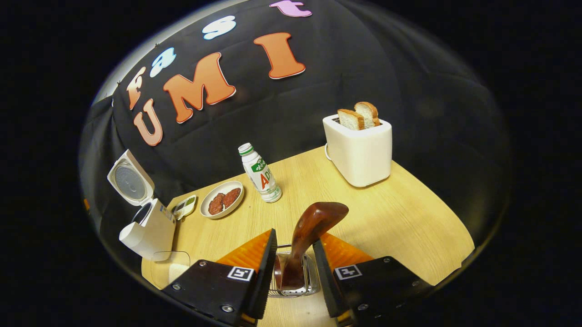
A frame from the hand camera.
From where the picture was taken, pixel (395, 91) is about 0.491 metres away.
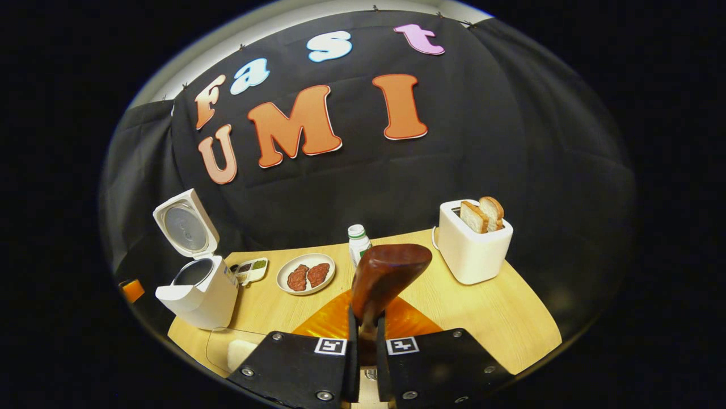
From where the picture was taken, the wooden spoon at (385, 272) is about 0.068 metres away.
